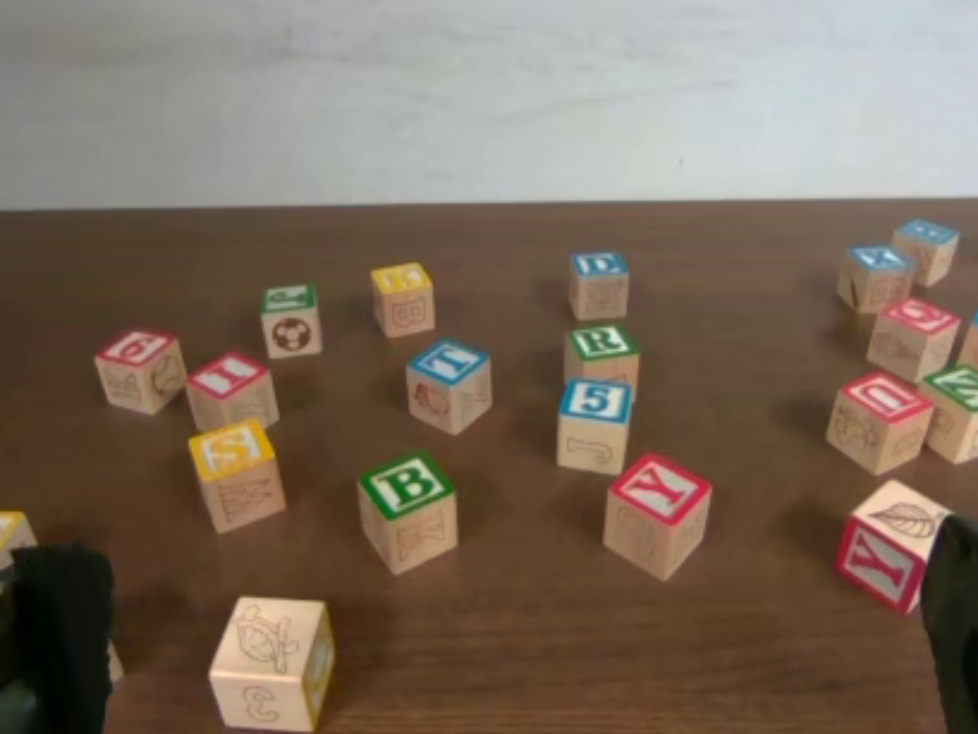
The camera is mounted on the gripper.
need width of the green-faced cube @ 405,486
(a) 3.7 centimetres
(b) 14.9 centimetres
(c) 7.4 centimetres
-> (a) 3.7 centimetres
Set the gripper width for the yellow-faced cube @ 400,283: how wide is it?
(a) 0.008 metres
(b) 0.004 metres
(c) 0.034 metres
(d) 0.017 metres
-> (c) 0.034 metres
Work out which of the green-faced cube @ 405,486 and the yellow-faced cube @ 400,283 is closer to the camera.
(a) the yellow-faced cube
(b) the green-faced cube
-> (b) the green-faced cube
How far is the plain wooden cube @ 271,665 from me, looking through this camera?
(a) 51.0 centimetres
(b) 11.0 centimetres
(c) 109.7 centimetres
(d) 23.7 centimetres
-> (d) 23.7 centimetres
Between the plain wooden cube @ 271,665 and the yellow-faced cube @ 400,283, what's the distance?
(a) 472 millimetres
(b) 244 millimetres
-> (b) 244 millimetres
